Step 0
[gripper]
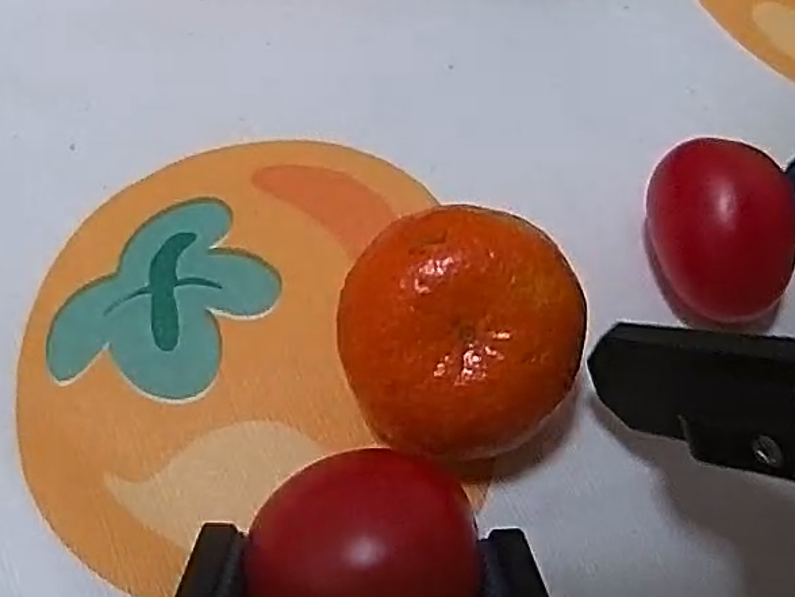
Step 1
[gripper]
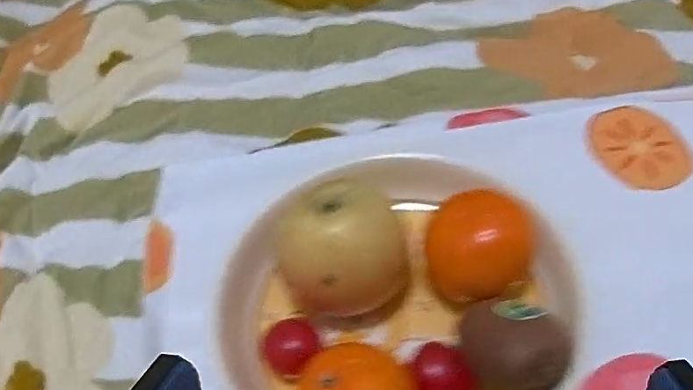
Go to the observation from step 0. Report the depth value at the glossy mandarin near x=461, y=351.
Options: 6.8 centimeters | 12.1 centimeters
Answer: 12.1 centimeters
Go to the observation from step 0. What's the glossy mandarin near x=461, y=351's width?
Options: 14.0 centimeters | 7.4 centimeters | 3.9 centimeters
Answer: 3.9 centimeters
